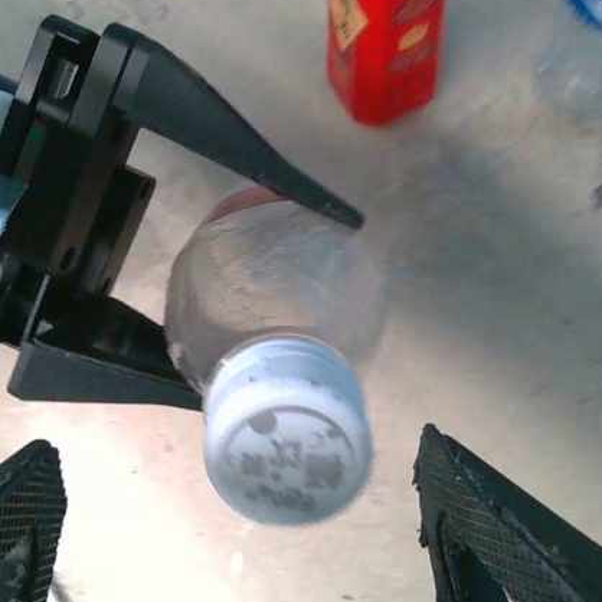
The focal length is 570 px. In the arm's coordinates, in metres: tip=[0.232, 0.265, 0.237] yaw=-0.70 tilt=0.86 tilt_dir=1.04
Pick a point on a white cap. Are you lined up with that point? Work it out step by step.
White cap: pixel (290, 451)
Spot straight below the gripper: (241, 467)
Gap right in the picture ~ 0.008 m
Gap up in the picture ~ 0.003 m
Picture right, in the arm's axes = (cos(yaw), sin(yaw)) = (cos(-0.70), sin(-0.70)) = (0.765, -0.644)
Picture up, in the arm's axes = (-sin(yaw), cos(yaw)) = (0.644, 0.765)
Move = gap right * picture right + gap up * picture up = 0.008 * (0.765, -0.644) + 0.003 * (0.644, 0.765) = (0.008, -0.003) m
Target = tip + move = (0.232, 0.265) + (0.008, -0.003) = (0.240, 0.262) m
Length of the move = sqrt(0.008**2 + (-0.003)**2) = 0.009 m
Lined up (within 0.02 m)? 0.009 < 0.02, so yes
